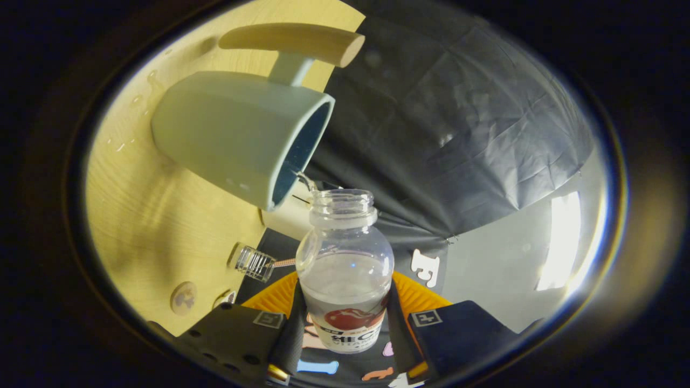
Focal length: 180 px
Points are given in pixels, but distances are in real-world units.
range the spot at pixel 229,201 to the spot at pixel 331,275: 12 inches
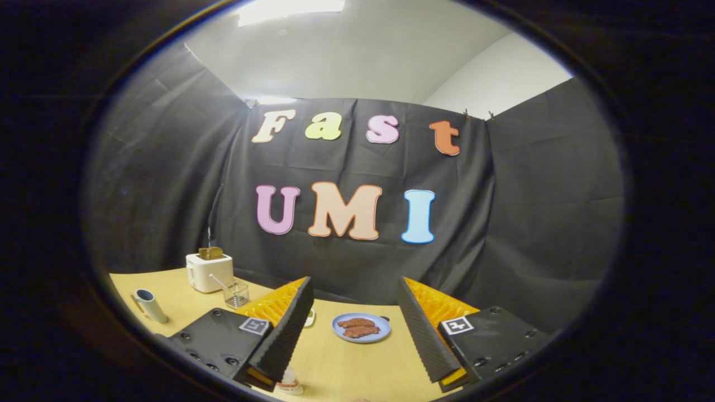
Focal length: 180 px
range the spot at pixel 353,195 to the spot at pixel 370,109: 27 inches
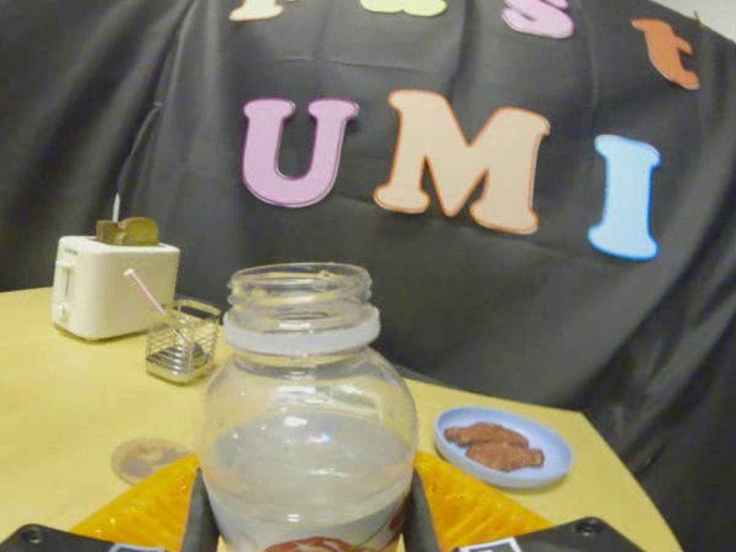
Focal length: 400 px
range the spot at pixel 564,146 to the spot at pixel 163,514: 37 inches
